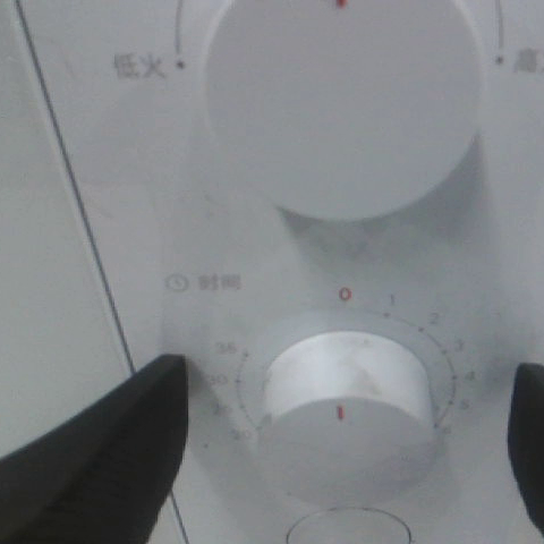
**How far from the tips of my gripper is the small round white timer dial at (341, 414) in cm?**
1.3 cm

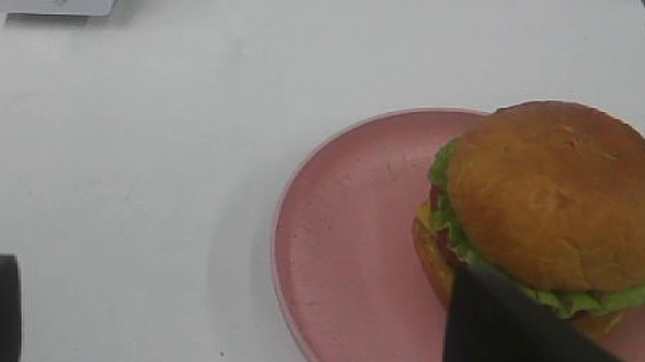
**How far from the tips of my gripper is the round pink plate at (355, 249) in cm?**
28.5 cm

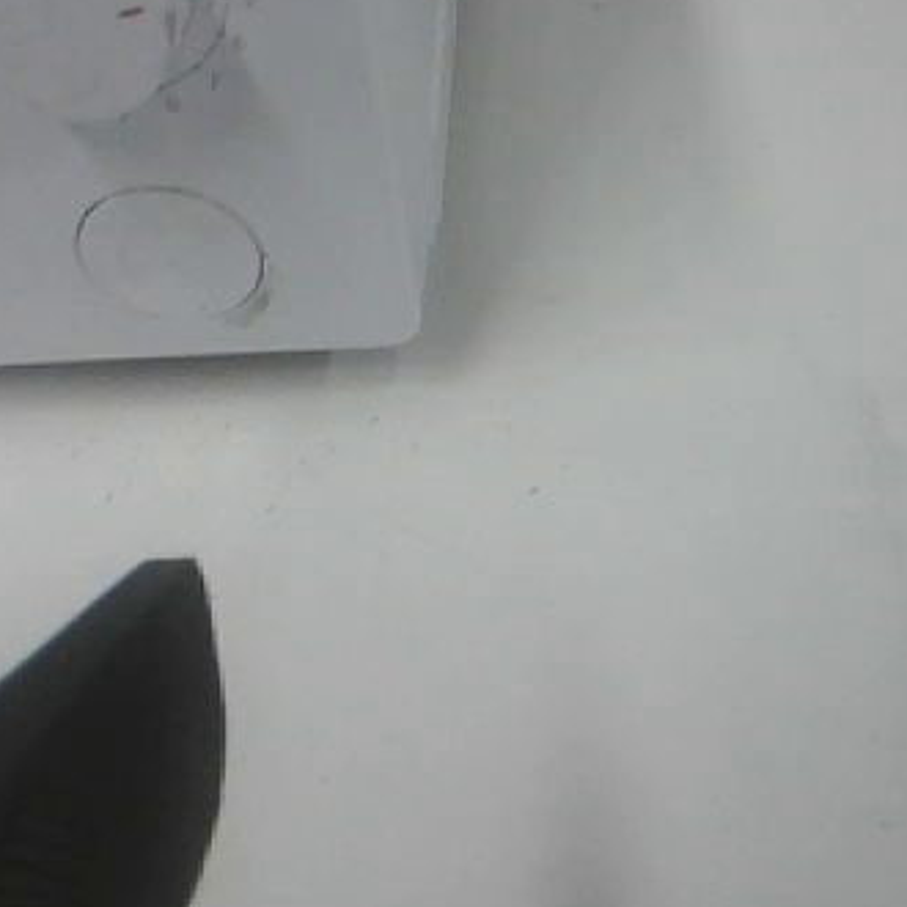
**How far from the tips of my gripper is the round button at (174, 251) in cm?**
17.0 cm

